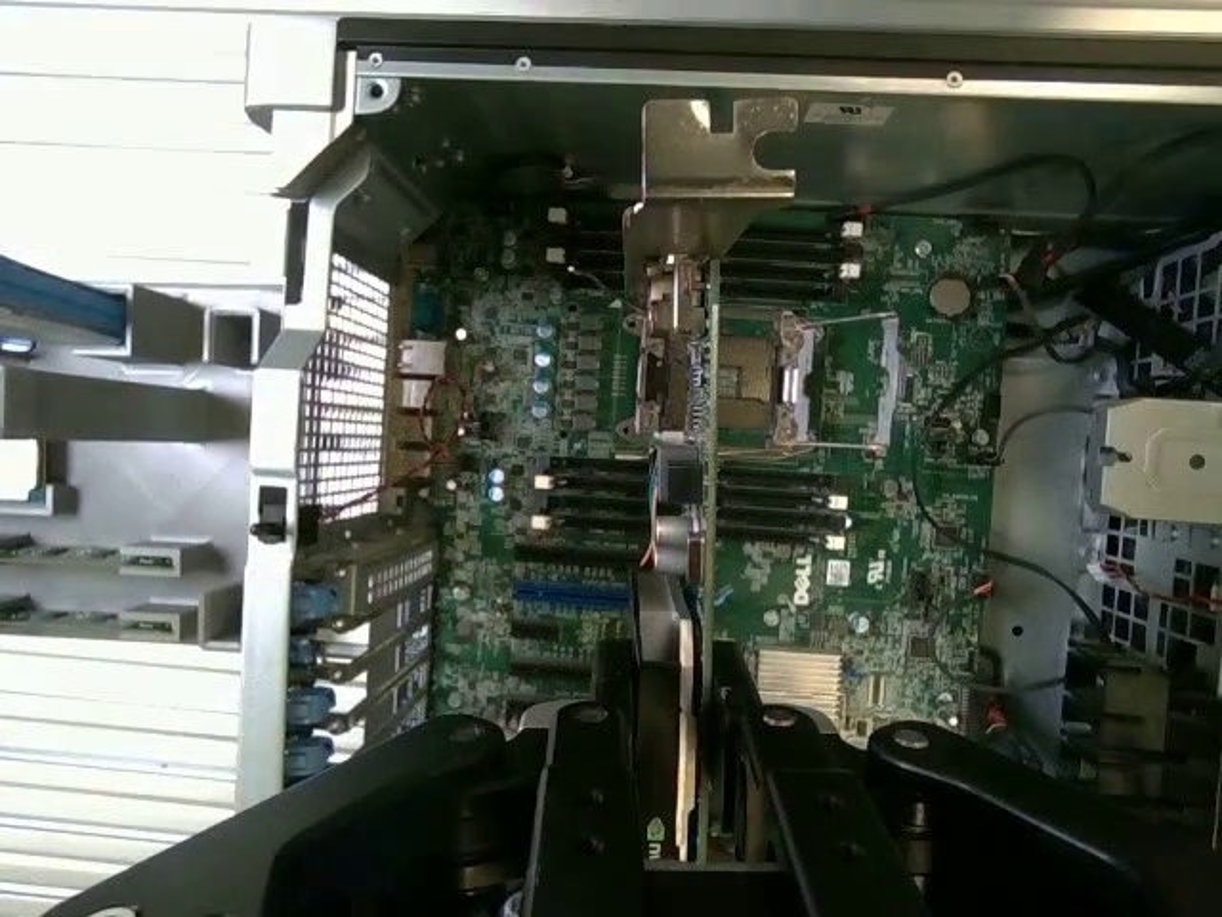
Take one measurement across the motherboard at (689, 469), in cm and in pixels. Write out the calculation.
Real size ~ 30.0 cm
Opposite edges: (404, 458), (991, 481)
Size in pixels = sqrt((991 - 404)**2 + (481 - 458)**2) = 587 px
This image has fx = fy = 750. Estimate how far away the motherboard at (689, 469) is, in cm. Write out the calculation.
Distance = focal length * real size / size in pixels = 750 * 30.0 / 587 = 38.3 cm
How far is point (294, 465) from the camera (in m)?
0.252
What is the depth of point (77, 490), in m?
0.436
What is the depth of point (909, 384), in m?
0.380
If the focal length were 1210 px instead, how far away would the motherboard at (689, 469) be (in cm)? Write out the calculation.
Distance = focal length * real size / size in pixels = 1210 * 30.0 / 587 = 61.8 cm
